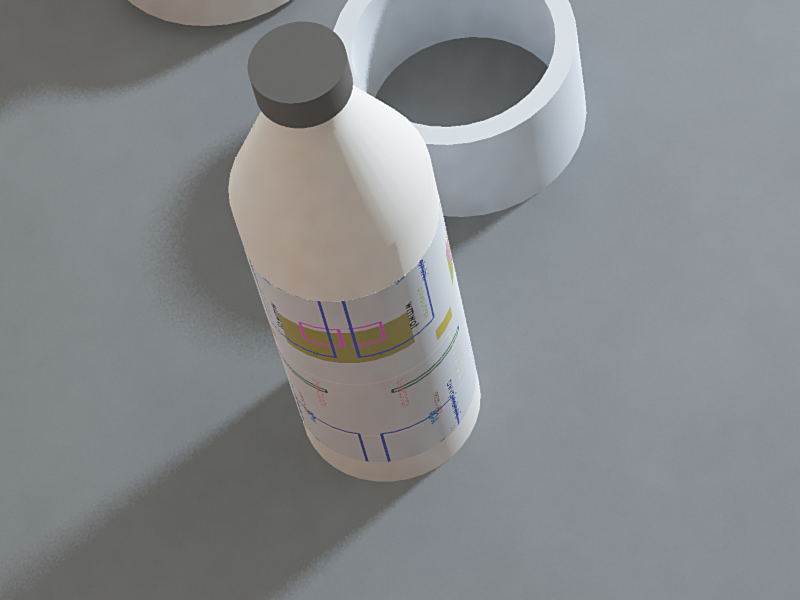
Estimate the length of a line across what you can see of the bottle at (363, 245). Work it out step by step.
True size ≈ 6.4 cm
Endpoints: (255, 281), (443, 220)
Size in pixels = √((443 - 255)² + (281 - 220)²) = 198 px
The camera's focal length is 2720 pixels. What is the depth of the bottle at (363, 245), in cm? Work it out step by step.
Depth = focal length · true size / size in pixels = 2720 · 6.4 / 198 = 87.9 cm
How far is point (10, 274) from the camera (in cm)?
103.6
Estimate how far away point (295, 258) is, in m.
0.846
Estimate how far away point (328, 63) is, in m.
0.807
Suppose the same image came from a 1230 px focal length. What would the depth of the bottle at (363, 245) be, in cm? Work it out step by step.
Depth = focal length · true size / size in pixels = 1230 · 6.4 / 198 = 39.8 cm
